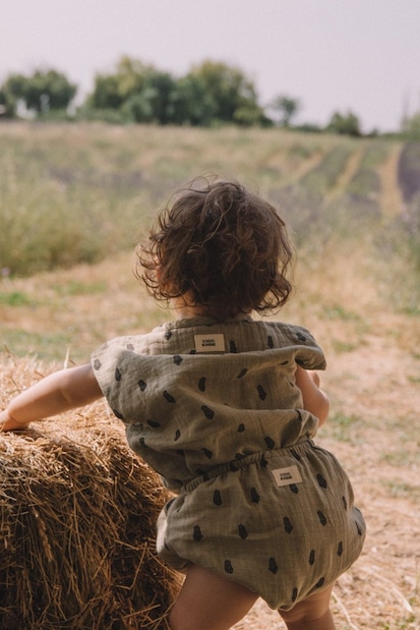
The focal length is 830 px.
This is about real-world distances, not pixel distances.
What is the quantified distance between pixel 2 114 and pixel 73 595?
122 ft

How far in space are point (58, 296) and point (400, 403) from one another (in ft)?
11.9

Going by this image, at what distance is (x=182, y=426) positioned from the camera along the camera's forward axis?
1691 millimetres

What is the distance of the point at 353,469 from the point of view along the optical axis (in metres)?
4.00

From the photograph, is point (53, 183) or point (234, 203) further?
point (53, 183)

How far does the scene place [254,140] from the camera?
76.4ft

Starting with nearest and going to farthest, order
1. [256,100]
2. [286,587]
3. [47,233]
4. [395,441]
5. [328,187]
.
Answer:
[286,587] → [395,441] → [47,233] → [328,187] → [256,100]

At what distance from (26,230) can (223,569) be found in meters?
7.50

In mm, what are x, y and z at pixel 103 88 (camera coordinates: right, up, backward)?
(-6207, 13174, -48842)

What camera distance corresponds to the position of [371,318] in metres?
7.59

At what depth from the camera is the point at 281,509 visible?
168 centimetres

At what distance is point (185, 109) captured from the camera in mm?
38900

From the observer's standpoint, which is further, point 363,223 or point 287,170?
point 287,170

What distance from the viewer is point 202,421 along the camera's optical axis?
1.67 m

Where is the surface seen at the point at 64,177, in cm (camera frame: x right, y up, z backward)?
(-212, 200, -1224)

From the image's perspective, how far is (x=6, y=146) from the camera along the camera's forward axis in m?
17.1

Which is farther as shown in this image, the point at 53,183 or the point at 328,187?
the point at 328,187

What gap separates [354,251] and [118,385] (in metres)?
7.87

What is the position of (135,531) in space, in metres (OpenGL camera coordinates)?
(-0.18, -0.53, -2.02)

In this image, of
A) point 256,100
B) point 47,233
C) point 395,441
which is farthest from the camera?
point 256,100

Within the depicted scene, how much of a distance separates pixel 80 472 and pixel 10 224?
718 centimetres

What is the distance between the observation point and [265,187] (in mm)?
12278

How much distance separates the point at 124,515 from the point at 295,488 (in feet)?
1.56
